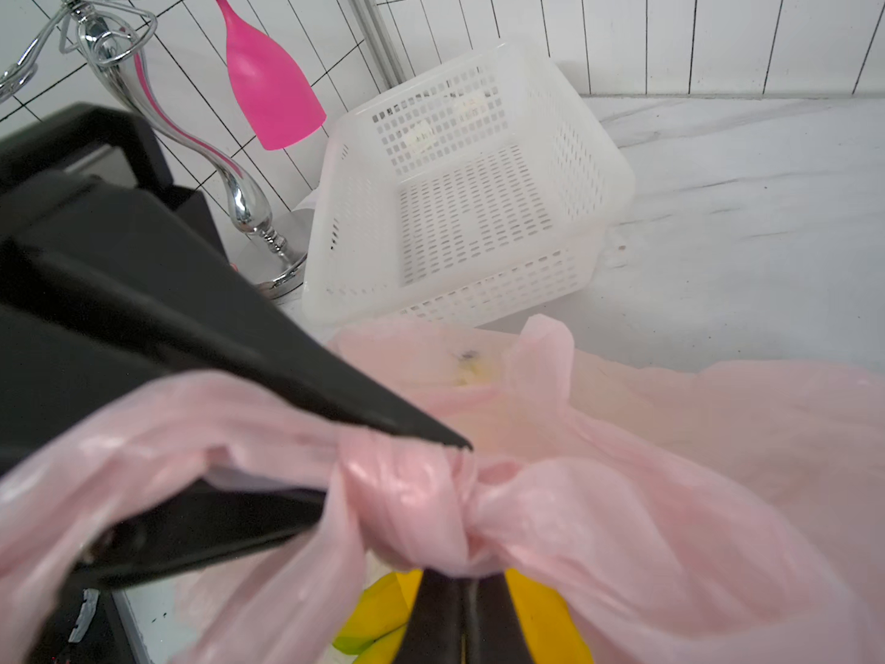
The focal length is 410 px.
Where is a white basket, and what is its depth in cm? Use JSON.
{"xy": [476, 177], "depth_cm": 54.3}
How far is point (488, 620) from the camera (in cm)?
6.3
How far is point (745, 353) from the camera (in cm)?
29.5
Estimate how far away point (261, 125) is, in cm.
45.4
